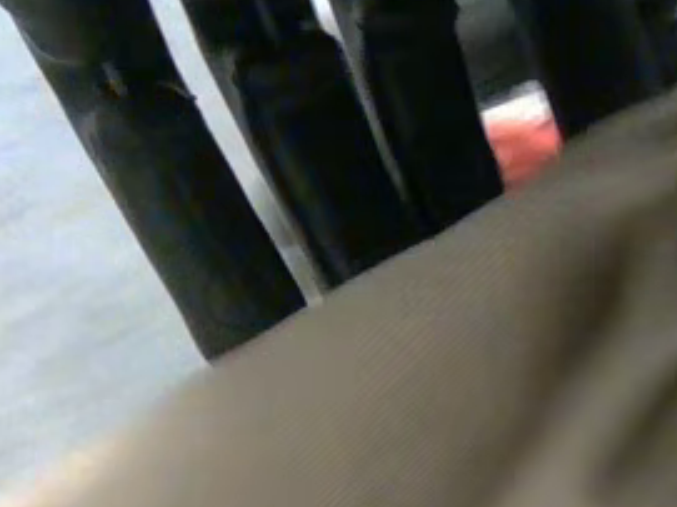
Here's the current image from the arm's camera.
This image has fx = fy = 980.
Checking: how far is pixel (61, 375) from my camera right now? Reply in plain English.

The camera is 899 millimeters from pixel (61, 375).

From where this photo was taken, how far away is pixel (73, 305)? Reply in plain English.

Approximately 957 millimeters.

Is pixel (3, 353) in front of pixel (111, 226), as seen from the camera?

Yes.

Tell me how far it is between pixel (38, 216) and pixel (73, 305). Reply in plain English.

Roughly 101 millimeters in a straight line.

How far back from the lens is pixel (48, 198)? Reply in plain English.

Approximately 1021 millimeters.

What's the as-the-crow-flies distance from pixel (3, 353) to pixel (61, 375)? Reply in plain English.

Around 51 millimeters, point to point.

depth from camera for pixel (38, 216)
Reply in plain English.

It's about 999 millimeters away.

